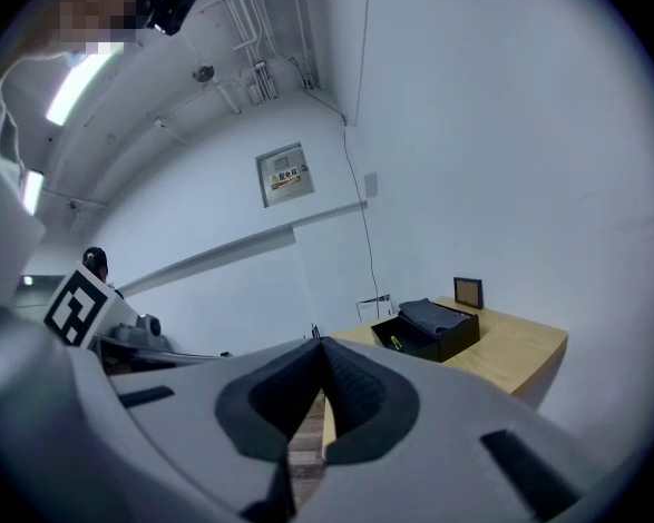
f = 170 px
pixel x=191, y=277 or the box at x=427, y=329 farther away: Pixel x=191, y=277.
camera depth of pixel x=419, y=277: 963 millimeters.
greater camera distance (pixel x=433, y=288, pixel x=240, y=257): Pixel x=240, y=257.
pixel x=337, y=173 distance from viewpoint: 1328 millimeters.
farther item, pixel x=402, y=191 vs pixel x=319, y=246: Pixel x=319, y=246.
estimated 3D distance, pixel x=337, y=173 to the box at x=427, y=329: 1334 millimeters.
